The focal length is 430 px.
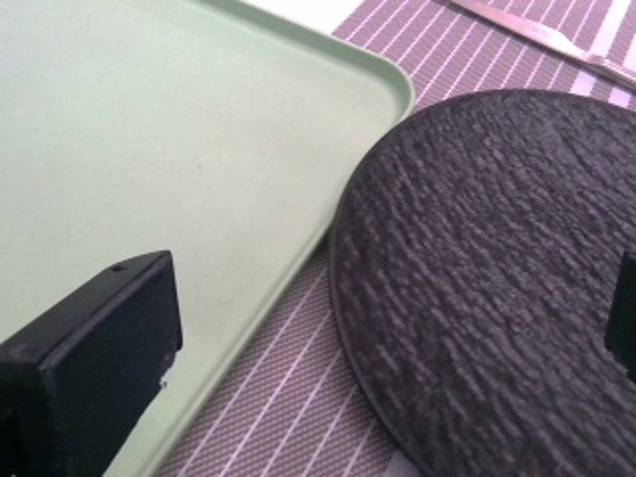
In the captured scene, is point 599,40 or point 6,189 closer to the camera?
point 6,189

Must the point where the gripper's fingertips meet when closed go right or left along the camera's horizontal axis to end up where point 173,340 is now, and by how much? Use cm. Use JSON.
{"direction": "left", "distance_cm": 4.7}

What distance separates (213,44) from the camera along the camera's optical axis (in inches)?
10.95

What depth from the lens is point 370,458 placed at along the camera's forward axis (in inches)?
6.20

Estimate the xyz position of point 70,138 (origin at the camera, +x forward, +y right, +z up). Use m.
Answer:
(0.242, -0.132, 0.054)

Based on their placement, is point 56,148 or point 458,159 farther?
point 56,148

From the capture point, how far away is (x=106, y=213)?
8.57 inches

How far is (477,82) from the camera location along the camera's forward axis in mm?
258

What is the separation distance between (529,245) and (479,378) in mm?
66

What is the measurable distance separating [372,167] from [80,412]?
15.8cm

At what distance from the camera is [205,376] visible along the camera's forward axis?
173mm

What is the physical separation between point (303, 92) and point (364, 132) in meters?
0.047

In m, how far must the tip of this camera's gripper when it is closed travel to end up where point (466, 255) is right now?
0.085

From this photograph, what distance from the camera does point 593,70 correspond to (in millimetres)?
260

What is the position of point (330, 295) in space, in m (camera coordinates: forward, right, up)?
(0.167, 0.005, -0.022)

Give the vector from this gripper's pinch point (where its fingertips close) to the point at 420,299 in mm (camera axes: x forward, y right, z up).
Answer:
(59, 24, -18)

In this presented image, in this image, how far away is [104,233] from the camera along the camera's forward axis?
0.212m

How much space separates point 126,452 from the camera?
0.534ft

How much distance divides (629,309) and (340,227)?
11.5cm

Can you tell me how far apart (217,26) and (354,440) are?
0.260 meters

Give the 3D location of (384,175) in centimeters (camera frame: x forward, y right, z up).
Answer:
(19.7, 3.1, 2.9)

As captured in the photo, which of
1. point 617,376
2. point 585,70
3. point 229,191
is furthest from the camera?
point 585,70

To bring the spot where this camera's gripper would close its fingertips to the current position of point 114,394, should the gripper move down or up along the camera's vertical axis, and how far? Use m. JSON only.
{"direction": "down", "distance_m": 0.018}

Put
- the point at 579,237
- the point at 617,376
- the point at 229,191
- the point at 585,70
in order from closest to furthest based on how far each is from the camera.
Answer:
the point at 617,376 < the point at 579,237 < the point at 229,191 < the point at 585,70

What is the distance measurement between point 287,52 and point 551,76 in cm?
16.7

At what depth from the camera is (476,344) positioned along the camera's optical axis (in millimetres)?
163
